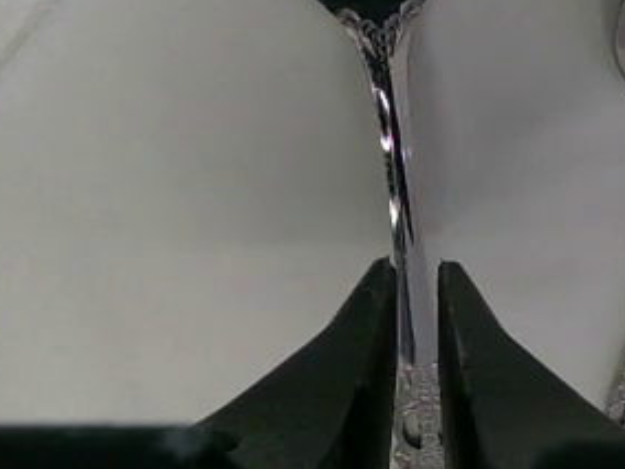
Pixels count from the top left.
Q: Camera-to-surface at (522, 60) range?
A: 5.4in
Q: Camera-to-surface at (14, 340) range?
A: 6.7in
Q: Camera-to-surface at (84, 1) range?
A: 5.1in
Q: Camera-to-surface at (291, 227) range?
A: 6.1in
